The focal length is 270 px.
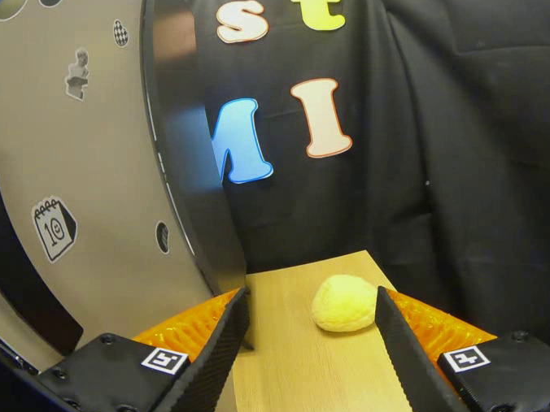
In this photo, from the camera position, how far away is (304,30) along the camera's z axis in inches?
27.84

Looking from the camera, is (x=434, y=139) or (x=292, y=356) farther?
(x=434, y=139)

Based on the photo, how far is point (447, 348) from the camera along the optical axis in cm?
7.2

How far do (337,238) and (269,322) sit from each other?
0.46 metres

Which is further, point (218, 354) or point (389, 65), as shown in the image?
point (389, 65)

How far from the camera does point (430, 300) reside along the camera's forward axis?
0.81m

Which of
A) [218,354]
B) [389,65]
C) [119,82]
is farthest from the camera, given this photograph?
[389,65]

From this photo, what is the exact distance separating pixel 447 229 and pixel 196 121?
0.78m

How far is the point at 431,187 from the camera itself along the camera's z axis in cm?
72.6

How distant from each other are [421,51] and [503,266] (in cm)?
78.8

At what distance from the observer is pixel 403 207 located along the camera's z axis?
0.83m

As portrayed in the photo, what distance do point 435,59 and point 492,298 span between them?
2.802 feet

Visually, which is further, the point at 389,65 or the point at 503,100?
the point at 389,65

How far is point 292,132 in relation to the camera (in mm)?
805

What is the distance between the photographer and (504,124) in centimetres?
42.6

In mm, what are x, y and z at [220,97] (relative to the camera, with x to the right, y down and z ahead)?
(-180, -382, 739)

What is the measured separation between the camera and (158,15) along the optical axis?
0.854 ft

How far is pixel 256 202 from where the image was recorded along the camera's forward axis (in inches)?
33.44

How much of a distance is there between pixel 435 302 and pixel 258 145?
916 mm

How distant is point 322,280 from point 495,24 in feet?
3.18

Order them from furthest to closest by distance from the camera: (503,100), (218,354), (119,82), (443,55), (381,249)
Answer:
(381,249)
(443,55)
(503,100)
(119,82)
(218,354)

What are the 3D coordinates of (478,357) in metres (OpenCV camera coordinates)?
(0.066, 0.063, 0.054)

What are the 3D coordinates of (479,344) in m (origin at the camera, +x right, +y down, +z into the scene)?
(0.072, 0.062, 0.061)
